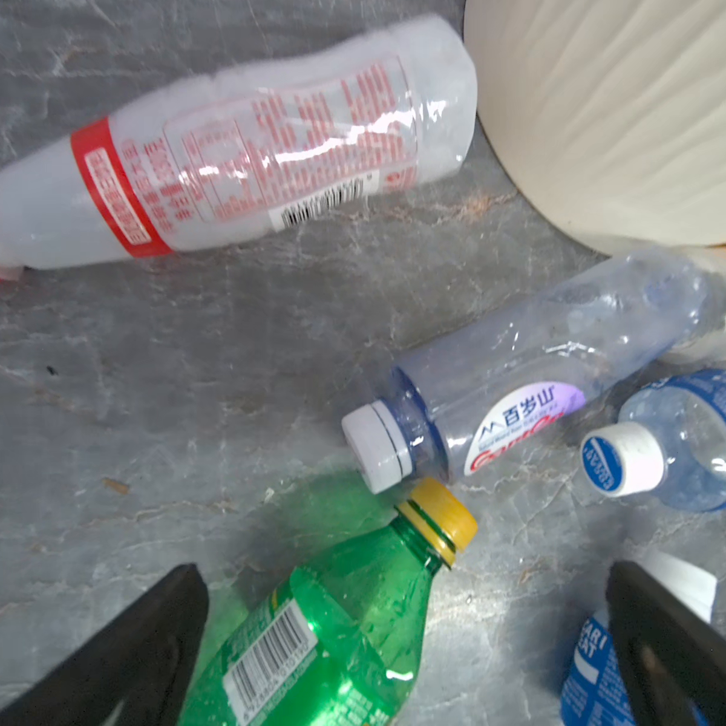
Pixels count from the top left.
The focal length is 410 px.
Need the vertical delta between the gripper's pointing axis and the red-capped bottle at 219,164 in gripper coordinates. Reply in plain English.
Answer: For the arm to point straight at the red-capped bottle at 219,164, its up/down shift in the gripper's own frame is 3.2 inches up.
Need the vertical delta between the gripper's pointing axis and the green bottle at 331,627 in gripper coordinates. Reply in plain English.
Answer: For the arm to point straight at the green bottle at 331,627, its up/down shift in the gripper's own frame is 2.0 inches down.
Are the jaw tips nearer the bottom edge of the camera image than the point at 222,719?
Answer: No.
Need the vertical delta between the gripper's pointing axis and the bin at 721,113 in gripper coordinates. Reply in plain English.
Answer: For the arm to point straight at the bin, its up/down shift in the gripper's own frame is 3.7 inches up.
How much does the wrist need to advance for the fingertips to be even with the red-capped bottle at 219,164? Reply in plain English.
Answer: For the fingertips to be even with the red-capped bottle at 219,164, the arm must advance 3.6 inches.
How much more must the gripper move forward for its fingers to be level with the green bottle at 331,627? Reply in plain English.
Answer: The forward offset of the green bottle at 331,627 from the gripper's fingertips along the tool axis is 0.9 inches.
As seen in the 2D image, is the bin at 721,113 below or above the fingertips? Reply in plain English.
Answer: In the 2D image, the bin at 721,113 is above the fingertips.
